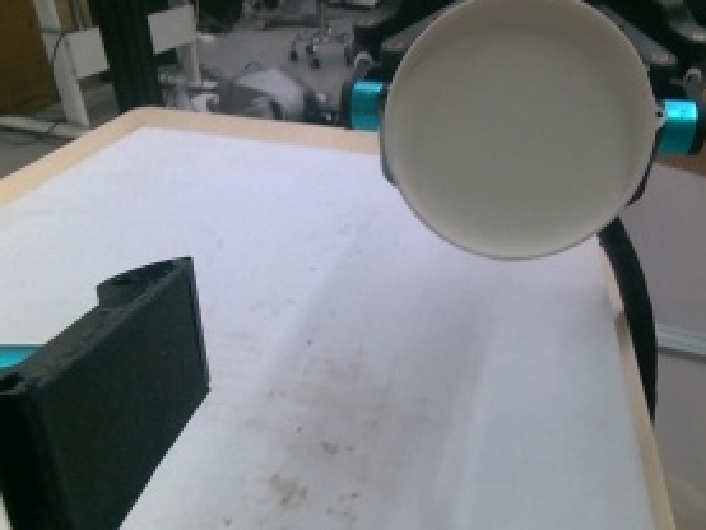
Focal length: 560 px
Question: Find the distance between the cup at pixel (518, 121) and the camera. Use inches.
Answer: 4.2 in

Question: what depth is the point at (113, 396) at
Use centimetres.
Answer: 7.6 cm

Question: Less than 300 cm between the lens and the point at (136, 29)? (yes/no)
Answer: yes

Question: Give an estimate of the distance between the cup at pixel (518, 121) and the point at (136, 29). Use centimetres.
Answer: 140.7 cm

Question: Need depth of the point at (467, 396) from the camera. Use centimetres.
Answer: 31.6 cm

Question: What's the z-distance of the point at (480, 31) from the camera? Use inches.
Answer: 4.1 in

